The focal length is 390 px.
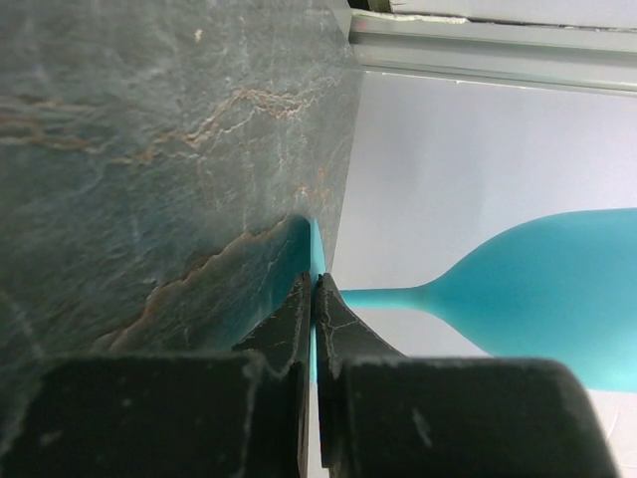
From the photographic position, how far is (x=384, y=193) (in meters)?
0.31

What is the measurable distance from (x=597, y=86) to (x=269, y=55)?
0.24 metres

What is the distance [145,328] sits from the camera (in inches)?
3.19

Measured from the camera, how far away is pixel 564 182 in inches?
10.74

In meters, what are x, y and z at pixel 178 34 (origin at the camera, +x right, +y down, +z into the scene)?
(-0.027, -0.039, 0.074)

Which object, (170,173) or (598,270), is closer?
(170,173)

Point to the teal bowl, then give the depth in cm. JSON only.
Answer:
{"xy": [557, 289], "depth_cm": 13.4}

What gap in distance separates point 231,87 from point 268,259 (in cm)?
6.7

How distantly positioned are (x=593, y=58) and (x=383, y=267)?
0.19m

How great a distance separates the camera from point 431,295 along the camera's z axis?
0.17 m

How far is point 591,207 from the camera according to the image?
0.891ft

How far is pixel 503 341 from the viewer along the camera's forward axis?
143mm

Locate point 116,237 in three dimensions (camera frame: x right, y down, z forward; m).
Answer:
(-0.036, 0.000, 0.068)

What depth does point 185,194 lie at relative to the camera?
86 millimetres

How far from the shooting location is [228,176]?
0.10 m

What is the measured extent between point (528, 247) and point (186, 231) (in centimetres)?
12.4

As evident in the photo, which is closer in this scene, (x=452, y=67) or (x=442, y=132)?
(x=452, y=67)

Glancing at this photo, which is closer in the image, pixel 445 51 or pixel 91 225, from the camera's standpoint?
pixel 91 225
